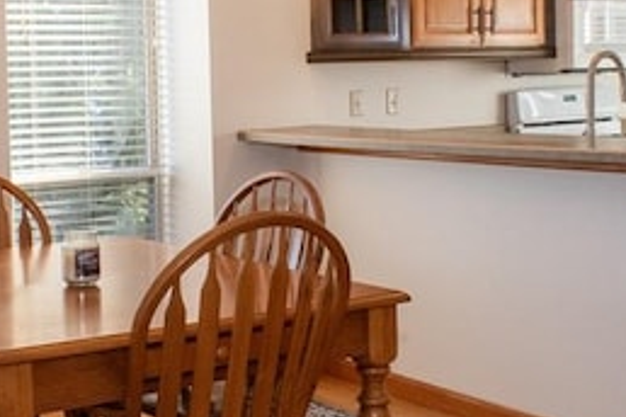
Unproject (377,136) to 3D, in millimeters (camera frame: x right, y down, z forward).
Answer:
(228, -259, 4257)

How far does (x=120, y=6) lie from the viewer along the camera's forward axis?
4.64m

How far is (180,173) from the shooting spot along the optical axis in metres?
4.83

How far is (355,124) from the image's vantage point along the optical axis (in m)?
5.13

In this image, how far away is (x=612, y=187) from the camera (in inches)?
142

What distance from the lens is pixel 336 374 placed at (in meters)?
4.81

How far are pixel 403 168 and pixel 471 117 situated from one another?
1.29 metres

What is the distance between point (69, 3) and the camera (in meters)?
4.48

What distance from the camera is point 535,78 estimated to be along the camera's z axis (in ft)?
18.7

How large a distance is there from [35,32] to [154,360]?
96.7 inches

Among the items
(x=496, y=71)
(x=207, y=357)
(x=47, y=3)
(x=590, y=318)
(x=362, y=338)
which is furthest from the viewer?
(x=496, y=71)

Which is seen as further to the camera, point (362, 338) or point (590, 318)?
point (590, 318)

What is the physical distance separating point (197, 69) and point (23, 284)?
2099 millimetres

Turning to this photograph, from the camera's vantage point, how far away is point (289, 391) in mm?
2383

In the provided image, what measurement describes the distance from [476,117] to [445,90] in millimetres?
241

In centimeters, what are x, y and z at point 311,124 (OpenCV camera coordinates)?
(-1, -35, 497)

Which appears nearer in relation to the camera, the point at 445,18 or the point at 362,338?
the point at 362,338

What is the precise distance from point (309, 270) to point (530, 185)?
1717 mm

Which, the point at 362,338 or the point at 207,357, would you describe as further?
the point at 362,338

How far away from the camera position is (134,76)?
472 centimetres

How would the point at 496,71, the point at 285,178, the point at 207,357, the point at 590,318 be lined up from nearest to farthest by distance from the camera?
1. the point at 207,357
2. the point at 285,178
3. the point at 590,318
4. the point at 496,71

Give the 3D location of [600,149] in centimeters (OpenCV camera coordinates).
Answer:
(81, -17, 342)

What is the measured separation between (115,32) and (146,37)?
5.9 inches
